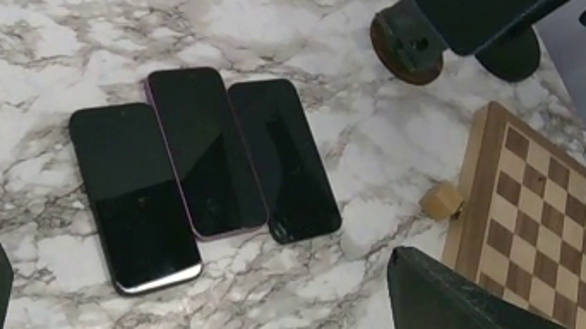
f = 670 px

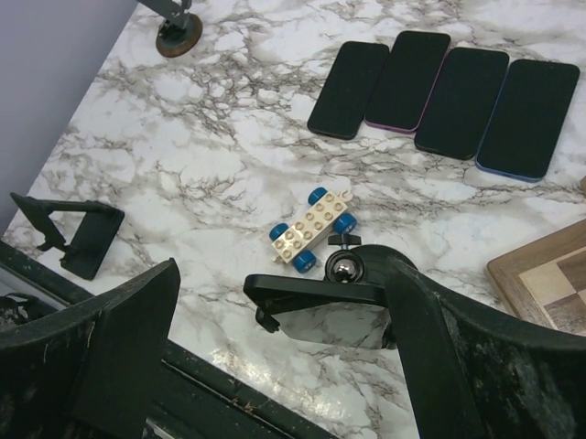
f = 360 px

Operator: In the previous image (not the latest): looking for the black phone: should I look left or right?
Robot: Left.
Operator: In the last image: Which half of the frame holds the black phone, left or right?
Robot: Right.
